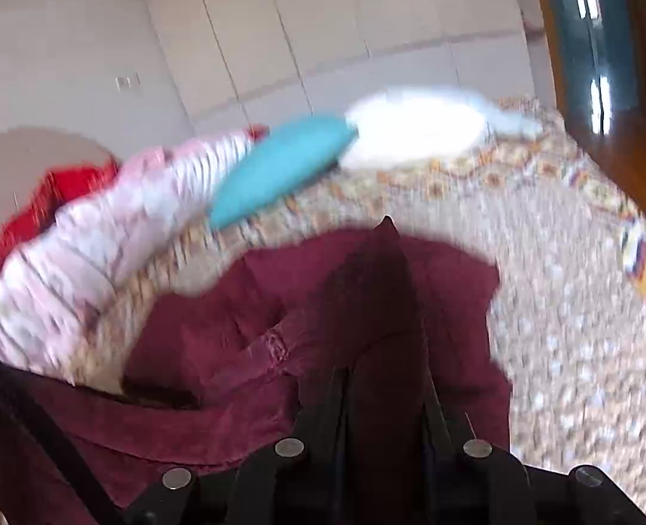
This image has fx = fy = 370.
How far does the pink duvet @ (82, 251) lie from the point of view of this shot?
The pink duvet @ (82, 251) sits about 30.7 in away.
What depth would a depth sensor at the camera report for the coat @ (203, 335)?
Approximately 14.7 in.
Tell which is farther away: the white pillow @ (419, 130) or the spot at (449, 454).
It's the white pillow @ (419, 130).
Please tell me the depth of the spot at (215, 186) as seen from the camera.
About 45.5 in from the camera.
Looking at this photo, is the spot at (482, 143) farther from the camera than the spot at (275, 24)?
nope
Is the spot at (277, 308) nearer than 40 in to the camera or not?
yep
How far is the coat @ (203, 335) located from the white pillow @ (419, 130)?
Estimated: 26.2 in.
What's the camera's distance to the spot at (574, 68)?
I'd estimate 83.2 in.
